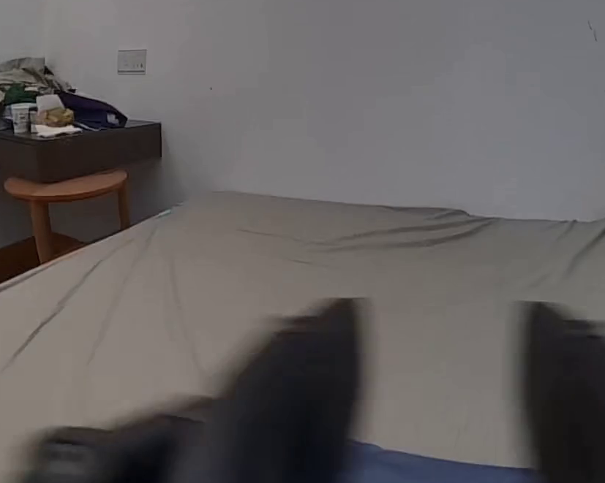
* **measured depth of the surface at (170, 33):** 1.53 m.
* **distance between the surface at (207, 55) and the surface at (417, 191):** 0.94 m.
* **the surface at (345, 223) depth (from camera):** 1.29 m.
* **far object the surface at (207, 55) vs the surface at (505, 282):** The surface at (207, 55).
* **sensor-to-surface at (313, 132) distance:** 1.43 m.
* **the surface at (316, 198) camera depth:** 1.51 m.
